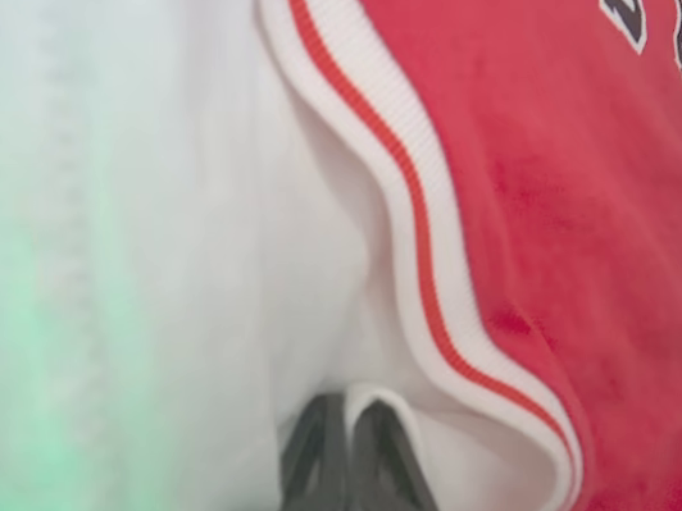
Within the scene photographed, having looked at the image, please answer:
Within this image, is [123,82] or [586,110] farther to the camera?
[586,110]

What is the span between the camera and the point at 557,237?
0.387 ft

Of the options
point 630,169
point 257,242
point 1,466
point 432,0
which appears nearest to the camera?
point 1,466

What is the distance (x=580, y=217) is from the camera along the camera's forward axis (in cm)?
12.2

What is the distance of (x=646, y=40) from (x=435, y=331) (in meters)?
0.108

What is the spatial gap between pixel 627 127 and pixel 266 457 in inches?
4.38

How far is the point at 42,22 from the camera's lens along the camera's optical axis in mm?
67

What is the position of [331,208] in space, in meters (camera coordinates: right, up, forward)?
(-0.001, 0.007, 0.093)

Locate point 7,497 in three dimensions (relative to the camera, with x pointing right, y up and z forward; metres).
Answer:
(-0.033, -0.024, 0.060)

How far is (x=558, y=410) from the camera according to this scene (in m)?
0.104

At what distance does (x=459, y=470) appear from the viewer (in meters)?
0.098

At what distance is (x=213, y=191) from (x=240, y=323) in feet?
0.054

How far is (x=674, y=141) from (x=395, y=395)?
10.8cm

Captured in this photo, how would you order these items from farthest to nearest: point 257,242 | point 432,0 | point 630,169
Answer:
1. point 630,169
2. point 432,0
3. point 257,242

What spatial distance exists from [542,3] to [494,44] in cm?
2.1

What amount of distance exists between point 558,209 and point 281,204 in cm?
5.8

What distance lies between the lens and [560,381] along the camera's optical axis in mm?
109

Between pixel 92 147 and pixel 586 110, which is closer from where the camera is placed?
pixel 92 147

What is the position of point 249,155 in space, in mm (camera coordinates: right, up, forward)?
(-12, 13, 83)

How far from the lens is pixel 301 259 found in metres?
0.088

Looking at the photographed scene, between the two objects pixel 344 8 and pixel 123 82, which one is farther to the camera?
pixel 344 8

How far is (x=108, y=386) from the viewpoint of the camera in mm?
66

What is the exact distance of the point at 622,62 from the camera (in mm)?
146
